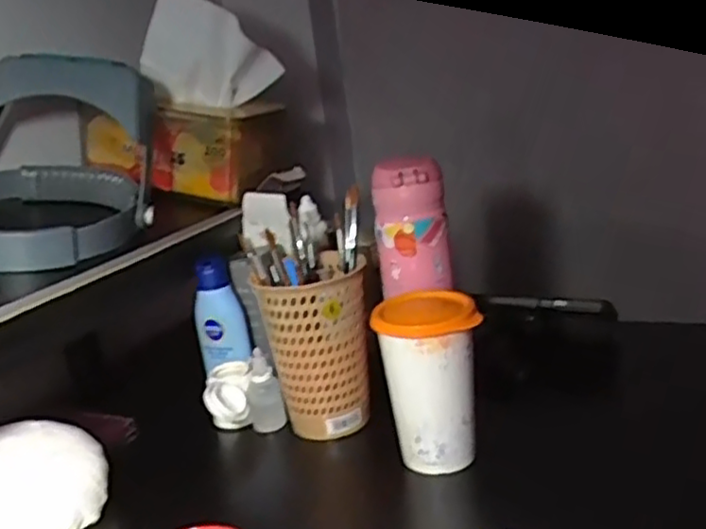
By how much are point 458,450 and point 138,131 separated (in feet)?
1.33

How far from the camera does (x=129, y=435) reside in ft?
2.16

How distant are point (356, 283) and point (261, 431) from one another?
0.17m

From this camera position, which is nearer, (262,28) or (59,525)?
(59,525)

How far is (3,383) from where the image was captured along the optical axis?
739mm

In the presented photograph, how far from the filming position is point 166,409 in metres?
0.80

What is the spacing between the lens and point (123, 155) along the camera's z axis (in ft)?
2.51

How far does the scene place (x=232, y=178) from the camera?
72.7 cm

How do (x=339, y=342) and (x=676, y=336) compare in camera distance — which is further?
(x=676, y=336)

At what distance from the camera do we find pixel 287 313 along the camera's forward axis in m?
0.57

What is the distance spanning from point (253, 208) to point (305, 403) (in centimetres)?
23.8

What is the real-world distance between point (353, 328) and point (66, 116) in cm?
44.0

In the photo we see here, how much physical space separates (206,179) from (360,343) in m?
0.27

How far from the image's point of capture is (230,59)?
731 millimetres

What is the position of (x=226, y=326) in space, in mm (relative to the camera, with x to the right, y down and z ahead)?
(-122, 60, 672)

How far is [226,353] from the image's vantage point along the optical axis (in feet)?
2.23

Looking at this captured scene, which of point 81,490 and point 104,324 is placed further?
point 104,324

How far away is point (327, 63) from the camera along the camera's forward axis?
126.1 centimetres

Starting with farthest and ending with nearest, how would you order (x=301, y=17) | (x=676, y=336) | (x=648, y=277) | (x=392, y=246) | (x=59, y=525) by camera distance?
1. (x=301, y=17)
2. (x=648, y=277)
3. (x=676, y=336)
4. (x=392, y=246)
5. (x=59, y=525)

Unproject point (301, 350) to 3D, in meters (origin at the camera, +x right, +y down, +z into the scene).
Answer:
(-0.043, 0.072, 0.579)

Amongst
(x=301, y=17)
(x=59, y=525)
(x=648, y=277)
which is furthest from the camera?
(x=301, y=17)

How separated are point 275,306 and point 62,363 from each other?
33.1 centimetres

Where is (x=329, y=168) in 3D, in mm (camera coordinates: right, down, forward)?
(-39, -158, 1154)
